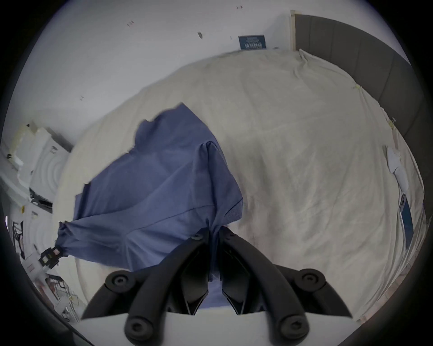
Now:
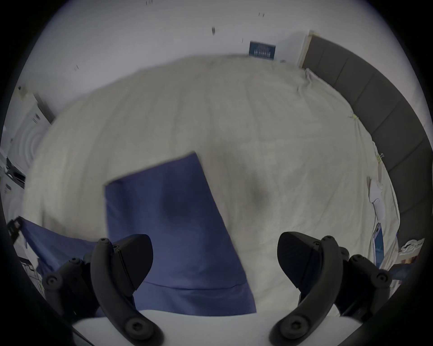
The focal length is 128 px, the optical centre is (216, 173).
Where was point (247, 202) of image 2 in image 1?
[258, 189]
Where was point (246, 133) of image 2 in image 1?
[248, 125]
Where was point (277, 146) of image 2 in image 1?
[281, 131]
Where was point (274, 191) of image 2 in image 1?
[283, 175]
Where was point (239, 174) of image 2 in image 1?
[247, 164]
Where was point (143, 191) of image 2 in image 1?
[163, 193]
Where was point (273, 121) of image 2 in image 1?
[273, 108]
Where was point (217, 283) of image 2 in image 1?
hidden
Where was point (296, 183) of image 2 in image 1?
[305, 163]
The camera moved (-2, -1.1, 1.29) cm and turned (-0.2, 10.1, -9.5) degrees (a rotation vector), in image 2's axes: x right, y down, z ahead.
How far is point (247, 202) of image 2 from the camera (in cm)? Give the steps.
Same point in image 1: (258, 189)
Lens distortion: small
Corrected for the turn = (258, 189) rotated by (0.2, -10.1, 9.5) degrees = (231, 193)
Parallax in x = 231 - 247 = -16 px
Pixels from centre = 231 - 216 = 15 px
Depth = (focal length · move right - pixels from centre · move ahead) / parallax = (128 · (-2) - 15 · 1.29) / (-16) = (-256 - 19.35) / (-16) = -275.35 / (-16) = 17.2 cm
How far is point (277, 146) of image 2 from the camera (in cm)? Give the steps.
Same point in image 1: (281, 131)
Lens distortion: too large to triangulate
Estimated depth ≈ 21.8 cm
